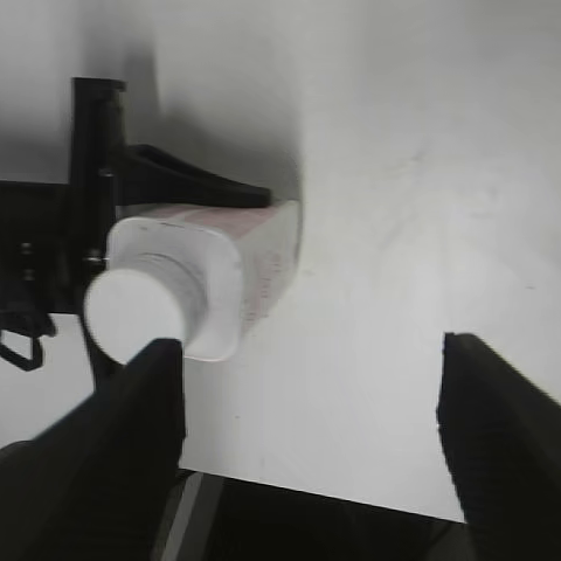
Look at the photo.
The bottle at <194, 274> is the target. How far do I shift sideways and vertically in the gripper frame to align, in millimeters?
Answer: 44 millimeters to the left and 24 millimeters down
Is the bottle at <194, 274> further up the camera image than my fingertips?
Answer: Yes
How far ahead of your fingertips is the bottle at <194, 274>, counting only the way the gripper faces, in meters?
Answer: Roughly 0.101 meters
